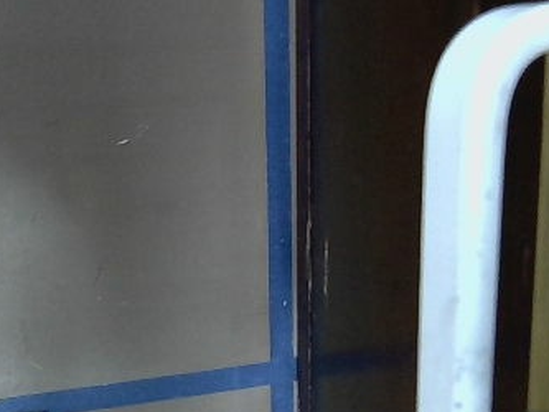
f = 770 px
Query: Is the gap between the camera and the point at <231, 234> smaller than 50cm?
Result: Yes.
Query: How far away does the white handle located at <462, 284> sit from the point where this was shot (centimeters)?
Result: 13.7cm.
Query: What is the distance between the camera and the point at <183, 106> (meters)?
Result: 0.284m.
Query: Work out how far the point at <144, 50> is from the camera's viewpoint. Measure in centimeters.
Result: 27.5cm.
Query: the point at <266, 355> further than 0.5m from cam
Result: No.
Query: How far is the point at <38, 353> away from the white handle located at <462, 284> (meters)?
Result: 0.199m.
